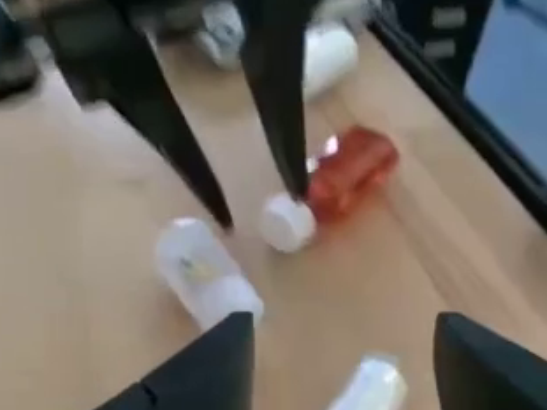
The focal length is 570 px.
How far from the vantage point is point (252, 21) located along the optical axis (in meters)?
0.22

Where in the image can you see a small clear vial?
(199, 266)

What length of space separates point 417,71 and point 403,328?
0.898 feet

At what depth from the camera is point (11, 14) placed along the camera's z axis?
0.19m

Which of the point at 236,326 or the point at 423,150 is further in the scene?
the point at 423,150

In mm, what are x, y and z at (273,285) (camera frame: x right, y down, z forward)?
(0, 46, 317)

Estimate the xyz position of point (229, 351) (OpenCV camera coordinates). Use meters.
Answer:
(-0.007, 0.022, 0.085)

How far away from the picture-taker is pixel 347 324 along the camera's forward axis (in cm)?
30.0

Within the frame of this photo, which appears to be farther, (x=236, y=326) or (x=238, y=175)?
(x=238, y=175)

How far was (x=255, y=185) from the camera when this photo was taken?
38.0cm

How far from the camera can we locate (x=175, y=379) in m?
0.07

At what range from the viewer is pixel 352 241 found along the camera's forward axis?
34.6cm

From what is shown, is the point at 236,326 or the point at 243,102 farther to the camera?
the point at 243,102

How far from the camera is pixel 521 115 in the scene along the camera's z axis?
2.06m

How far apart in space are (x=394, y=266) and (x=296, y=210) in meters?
0.07

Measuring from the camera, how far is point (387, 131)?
1.431ft

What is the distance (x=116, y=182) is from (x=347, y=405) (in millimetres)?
213

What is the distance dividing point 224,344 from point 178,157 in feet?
0.44
